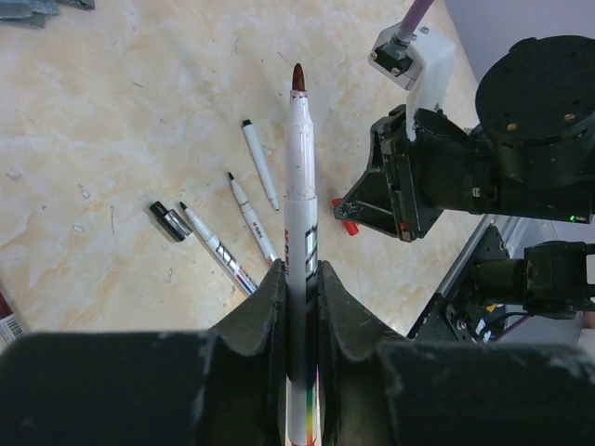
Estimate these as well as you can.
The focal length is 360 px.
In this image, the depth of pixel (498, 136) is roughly 6.8 inches.
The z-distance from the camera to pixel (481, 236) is 21.7 inches.
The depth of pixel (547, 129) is 6.2 inches.
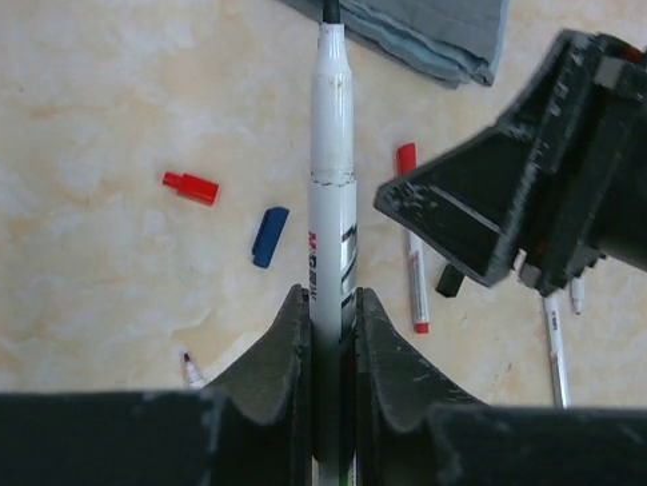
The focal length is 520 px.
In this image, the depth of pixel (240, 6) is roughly 14.7 inches.
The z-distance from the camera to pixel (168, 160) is 13.2 inches.
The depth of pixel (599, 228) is 7.6 inches.
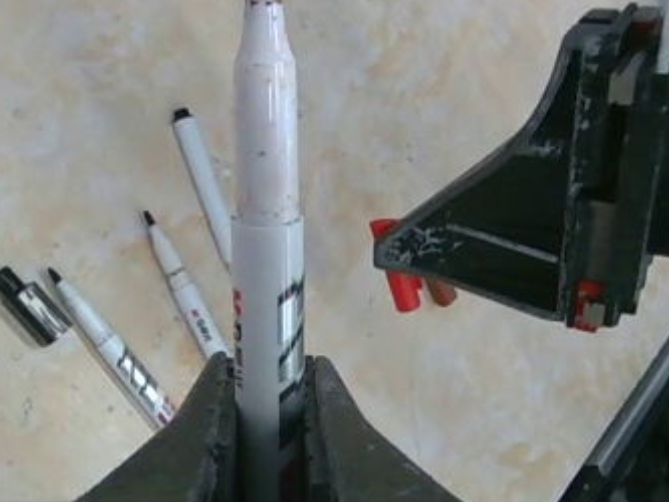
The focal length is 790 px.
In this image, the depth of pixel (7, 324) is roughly 11.4 inches.
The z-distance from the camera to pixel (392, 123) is 17.4 inches.
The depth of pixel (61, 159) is 12.5 inches.
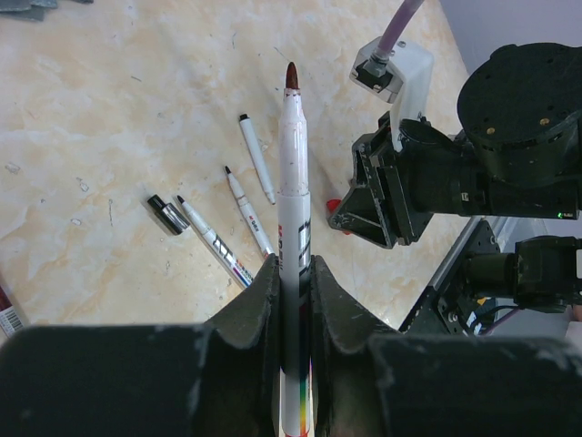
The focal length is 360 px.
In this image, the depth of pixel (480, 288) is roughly 19.3 inches.
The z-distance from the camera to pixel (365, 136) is 10.9 inches.
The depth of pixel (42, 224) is 8.8 inches.
